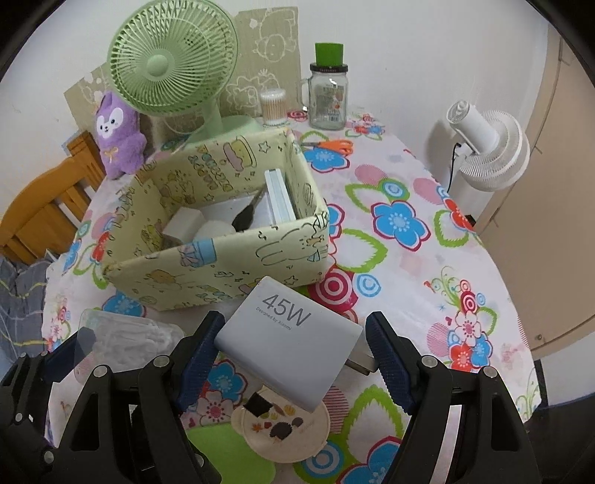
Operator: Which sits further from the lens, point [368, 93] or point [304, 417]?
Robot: point [368, 93]
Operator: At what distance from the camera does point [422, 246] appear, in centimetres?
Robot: 25.2
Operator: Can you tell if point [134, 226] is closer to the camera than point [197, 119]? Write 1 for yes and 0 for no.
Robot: 1
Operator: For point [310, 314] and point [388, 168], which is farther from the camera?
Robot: point [388, 168]
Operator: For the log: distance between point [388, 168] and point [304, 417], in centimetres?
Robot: 36.4
